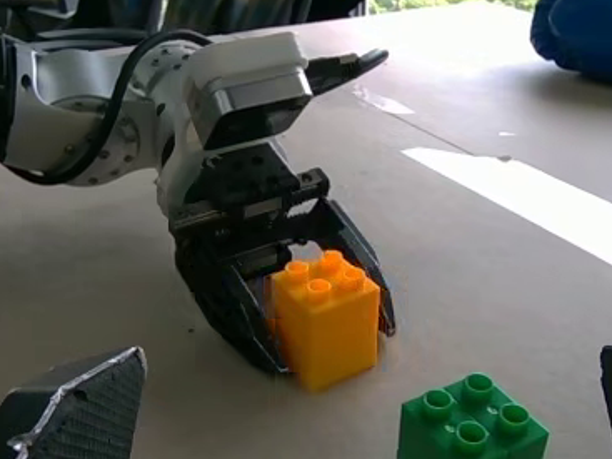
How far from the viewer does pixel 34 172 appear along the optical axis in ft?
1.134

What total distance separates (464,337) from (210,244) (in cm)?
12.1

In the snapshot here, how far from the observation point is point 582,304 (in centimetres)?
31.1

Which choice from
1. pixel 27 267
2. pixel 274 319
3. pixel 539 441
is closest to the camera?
pixel 539 441

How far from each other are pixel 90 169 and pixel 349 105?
0.277m

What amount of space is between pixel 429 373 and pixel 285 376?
0.060 metres

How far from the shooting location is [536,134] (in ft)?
1.678

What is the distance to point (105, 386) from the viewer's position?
87 millimetres

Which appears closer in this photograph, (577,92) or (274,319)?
(274,319)

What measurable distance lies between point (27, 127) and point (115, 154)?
43 millimetres

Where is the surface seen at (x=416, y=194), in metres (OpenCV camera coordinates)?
(0.069, -0.021, 0.419)

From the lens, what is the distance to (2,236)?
0.385 meters

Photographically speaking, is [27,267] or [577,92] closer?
[27,267]

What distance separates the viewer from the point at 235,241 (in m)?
0.300

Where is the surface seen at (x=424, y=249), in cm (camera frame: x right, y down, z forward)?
(6.5, 1.2, 36.0)

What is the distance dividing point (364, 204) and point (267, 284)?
13.0 cm

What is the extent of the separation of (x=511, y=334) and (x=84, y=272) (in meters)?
0.219

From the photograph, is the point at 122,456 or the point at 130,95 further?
the point at 130,95

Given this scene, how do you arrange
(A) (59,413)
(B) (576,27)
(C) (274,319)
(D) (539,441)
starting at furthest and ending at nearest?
(B) (576,27), (C) (274,319), (D) (539,441), (A) (59,413)

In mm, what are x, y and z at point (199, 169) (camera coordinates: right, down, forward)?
(-46, -25, 292)

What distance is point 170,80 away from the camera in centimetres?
32.4

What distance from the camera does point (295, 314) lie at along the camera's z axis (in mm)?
258

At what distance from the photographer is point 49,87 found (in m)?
0.329
